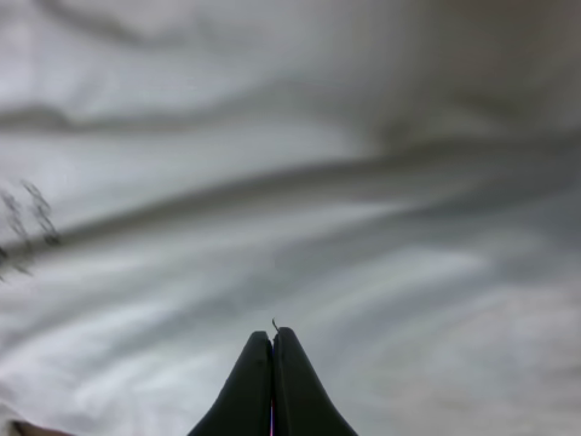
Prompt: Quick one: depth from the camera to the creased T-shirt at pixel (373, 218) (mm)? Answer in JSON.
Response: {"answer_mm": 152}

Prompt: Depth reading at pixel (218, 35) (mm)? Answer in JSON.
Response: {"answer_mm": 159}

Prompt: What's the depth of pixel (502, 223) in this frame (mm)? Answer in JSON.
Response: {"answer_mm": 136}

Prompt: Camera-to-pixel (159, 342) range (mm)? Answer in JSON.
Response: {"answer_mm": 217}

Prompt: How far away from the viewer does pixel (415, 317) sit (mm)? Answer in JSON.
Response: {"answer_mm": 156}

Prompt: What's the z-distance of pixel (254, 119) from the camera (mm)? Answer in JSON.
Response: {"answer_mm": 161}

